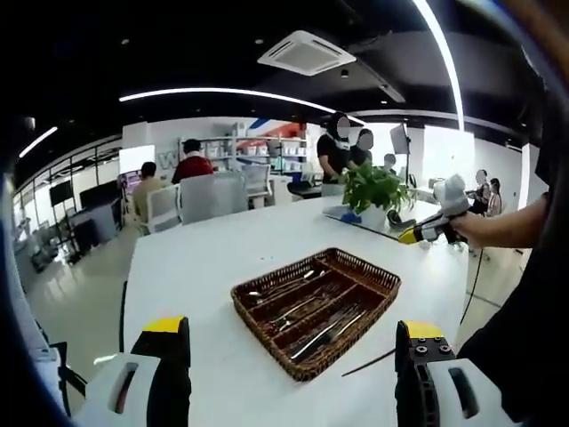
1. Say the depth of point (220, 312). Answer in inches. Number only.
14.6
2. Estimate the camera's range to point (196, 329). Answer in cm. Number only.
31.0
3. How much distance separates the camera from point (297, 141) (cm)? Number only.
485.3
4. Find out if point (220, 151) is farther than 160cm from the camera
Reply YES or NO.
YES.
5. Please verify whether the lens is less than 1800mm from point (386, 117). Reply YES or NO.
NO.
